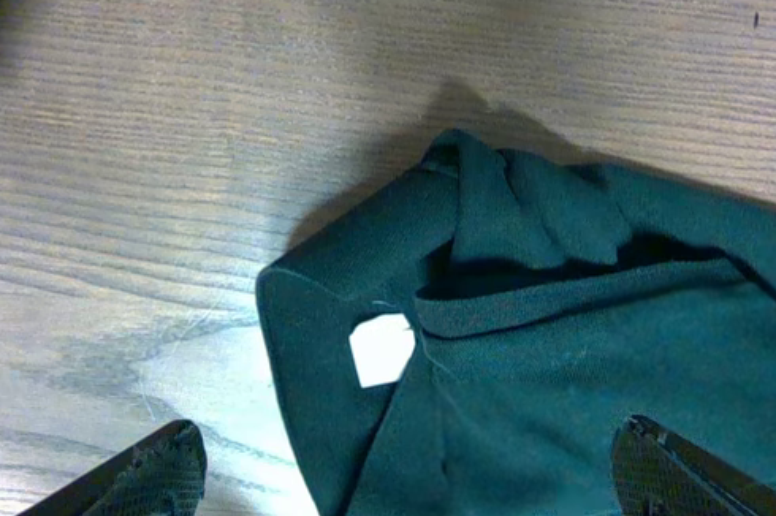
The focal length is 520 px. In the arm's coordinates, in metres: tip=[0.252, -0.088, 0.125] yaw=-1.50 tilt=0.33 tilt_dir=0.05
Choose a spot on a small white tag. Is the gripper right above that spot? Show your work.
Small white tag: at (380, 350)
Going straight down, the gripper lands at: (405, 304)
Gap right in the picture ≈ -0.011 m
Gap up in the picture ≈ -0.022 m
Picture right, in the arm's axes = (cos(yaw), sin(yaw)) = (cos(-1.50), sin(-1.50)) = (0.071, -0.997)
Picture up, in the arm's axes = (-sin(yaw), cos(yaw)) = (0.997, 0.071)
Move = gap right * picture right + gap up * picture up = -0.011 * (0.071, -0.997) + (-0.022) * (0.997, 0.071) = (-0.023, 0.009) m
Goal = tip + move = (0.252, -0.088) + (-0.023, 0.009) = (0.229, -0.079) m
Length of the move = sqrt((-0.023)^2 + 0.009^2) = 0.025 m
Lined up (within 0.02 m)? 0.025 >= 0.02, so no
